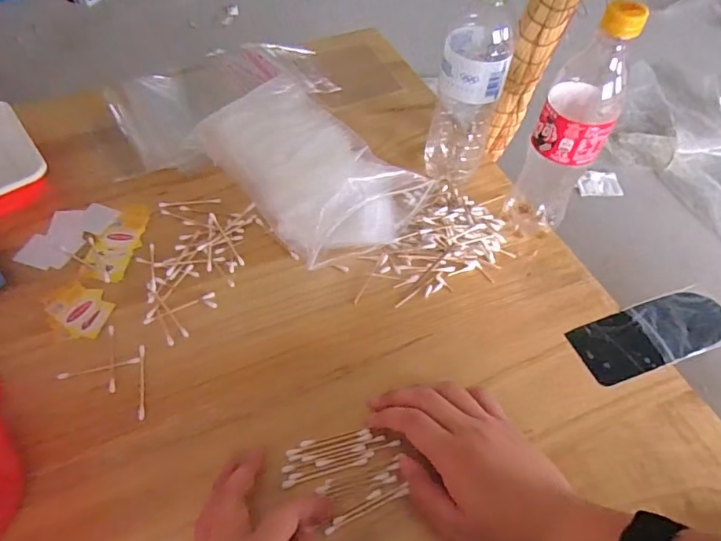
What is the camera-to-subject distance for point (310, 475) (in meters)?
0.396

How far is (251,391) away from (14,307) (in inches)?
9.99

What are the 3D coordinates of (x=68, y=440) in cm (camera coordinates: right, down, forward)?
(-23.9, 13.9, 39.6)

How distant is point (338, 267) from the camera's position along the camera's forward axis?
514 mm

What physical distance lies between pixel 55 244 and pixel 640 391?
0.597 m

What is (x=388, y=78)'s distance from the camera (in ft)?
2.333

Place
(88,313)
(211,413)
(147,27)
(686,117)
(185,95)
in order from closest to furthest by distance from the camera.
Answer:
1. (211,413)
2. (88,313)
3. (185,95)
4. (686,117)
5. (147,27)

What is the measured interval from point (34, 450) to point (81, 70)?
1.594m

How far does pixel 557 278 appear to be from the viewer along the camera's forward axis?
523 millimetres

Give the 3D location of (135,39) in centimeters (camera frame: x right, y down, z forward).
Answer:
(-75.4, -77.2, 163.0)

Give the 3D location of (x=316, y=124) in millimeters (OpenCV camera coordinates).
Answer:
(-50, -164, 553)

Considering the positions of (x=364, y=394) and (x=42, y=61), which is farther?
(x=42, y=61)

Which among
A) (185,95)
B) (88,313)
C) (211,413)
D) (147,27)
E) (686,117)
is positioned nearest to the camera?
(211,413)

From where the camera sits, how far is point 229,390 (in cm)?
43.6

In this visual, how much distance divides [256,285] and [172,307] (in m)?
0.084

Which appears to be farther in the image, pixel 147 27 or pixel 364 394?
pixel 147 27

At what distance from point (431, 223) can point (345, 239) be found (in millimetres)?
100

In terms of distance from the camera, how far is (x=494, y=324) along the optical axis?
19.23 inches

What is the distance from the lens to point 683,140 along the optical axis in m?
1.360

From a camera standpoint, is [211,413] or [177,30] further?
[177,30]

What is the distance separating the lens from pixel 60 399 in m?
0.416

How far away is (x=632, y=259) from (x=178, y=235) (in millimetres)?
1077

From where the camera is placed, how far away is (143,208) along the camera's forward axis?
1.807 ft
